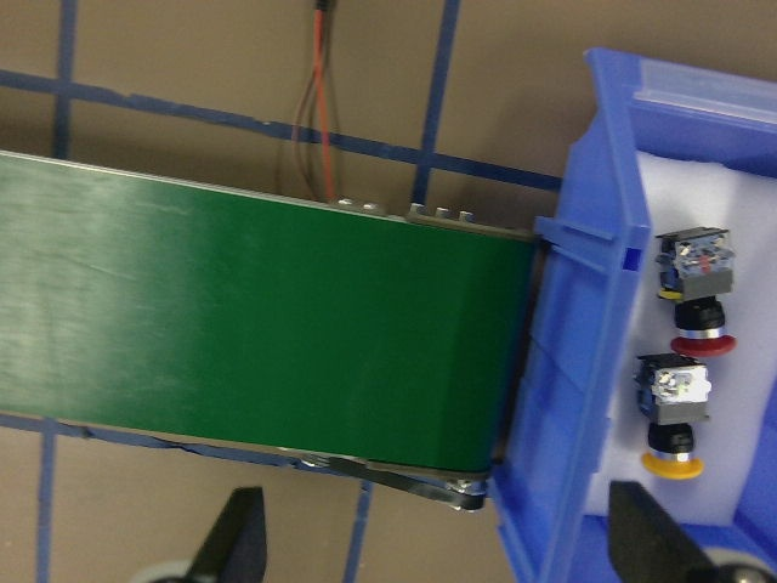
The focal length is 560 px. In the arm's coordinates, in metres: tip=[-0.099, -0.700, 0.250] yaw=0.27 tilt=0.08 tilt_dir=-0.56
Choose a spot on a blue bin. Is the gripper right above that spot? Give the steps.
Blue bin: at (668, 109)
Where the gripper would land: (397, 343)
Gap right in the image ≈ 0.154 m
Gap up in the image ≈ 0.130 m
Image right, in the arm's axes = (cos(yaw), sin(yaw)) = (cos(0.27), sin(0.27)) = (0.964, 0.267)
Image up, in the arm's axes = (-sin(yaw), cos(yaw)) = (-0.267, 0.964)
Move = gap right × image right + gap up × image up = 0.154 × (0.964, 0.267) + 0.130 × (-0.267, 0.964) = (0.114, 0.166) m
Goal = tip + move = (-0.099, -0.700) + (0.114, 0.166) = (0.015, -0.534) m
Distance to move = √(0.114² + 0.166²) = 0.201 m
Lined up (within 0.02 m)? 0.201 ≥ 0.02, so no
